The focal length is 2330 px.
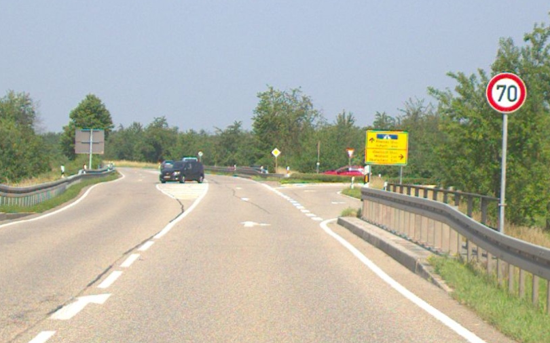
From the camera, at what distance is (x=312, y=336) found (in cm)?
2113

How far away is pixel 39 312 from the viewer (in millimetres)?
24467

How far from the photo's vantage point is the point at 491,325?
22.8 metres

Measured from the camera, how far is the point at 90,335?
20953 mm

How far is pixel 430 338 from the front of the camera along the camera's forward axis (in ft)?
68.1

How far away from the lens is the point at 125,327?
870 inches

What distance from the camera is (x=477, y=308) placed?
84.5 ft
